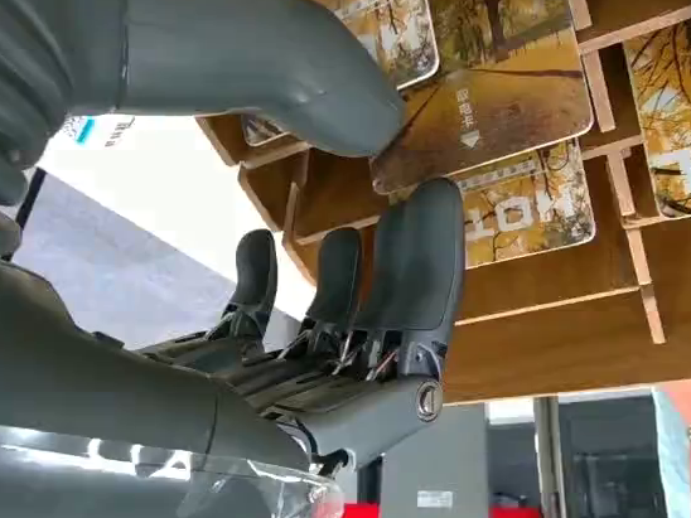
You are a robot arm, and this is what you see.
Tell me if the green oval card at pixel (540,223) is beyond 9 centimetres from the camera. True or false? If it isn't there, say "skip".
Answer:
skip
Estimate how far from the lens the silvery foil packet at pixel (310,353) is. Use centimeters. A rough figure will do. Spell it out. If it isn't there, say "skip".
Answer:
skip
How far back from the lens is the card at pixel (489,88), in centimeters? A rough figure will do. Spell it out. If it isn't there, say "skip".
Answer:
thirteen centimetres
